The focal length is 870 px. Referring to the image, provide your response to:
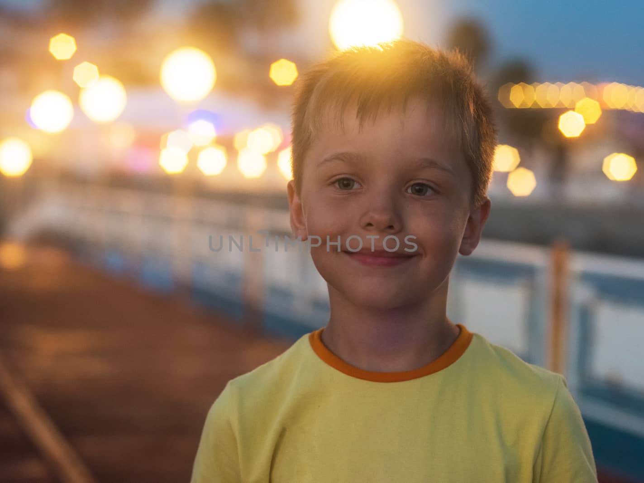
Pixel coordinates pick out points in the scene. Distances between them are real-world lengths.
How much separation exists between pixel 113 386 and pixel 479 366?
5689 millimetres

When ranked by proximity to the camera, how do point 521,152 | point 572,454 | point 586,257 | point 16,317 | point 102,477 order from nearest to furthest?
point 572,454
point 102,477
point 586,257
point 16,317
point 521,152

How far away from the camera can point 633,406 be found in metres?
5.07

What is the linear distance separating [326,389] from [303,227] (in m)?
0.29

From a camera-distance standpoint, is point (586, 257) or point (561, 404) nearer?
point (561, 404)

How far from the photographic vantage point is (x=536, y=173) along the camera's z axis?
252 feet

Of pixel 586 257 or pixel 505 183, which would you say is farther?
pixel 505 183

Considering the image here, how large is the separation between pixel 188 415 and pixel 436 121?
16.2 feet

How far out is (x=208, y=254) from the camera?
1121 centimetres

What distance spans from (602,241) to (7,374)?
26475 mm

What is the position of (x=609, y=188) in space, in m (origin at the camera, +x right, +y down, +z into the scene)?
(16.69, -3.07, 50.74)

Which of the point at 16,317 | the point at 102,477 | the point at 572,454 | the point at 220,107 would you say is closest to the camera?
the point at 572,454

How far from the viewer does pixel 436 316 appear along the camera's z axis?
1.37 m

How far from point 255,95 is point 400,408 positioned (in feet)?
78.9

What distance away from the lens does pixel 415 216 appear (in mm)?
1279

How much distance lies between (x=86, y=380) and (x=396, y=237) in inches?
237

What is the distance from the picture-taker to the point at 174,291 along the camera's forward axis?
1223 centimetres

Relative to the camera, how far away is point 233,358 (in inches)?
310

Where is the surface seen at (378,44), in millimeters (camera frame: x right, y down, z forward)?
(93, -324, 1434)

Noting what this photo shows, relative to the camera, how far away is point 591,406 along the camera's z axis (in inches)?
212

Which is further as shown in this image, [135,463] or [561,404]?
[135,463]

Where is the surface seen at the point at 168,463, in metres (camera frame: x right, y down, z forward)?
(-0.86, 1.24, 4.86)

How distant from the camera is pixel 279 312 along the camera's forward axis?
9.25 m
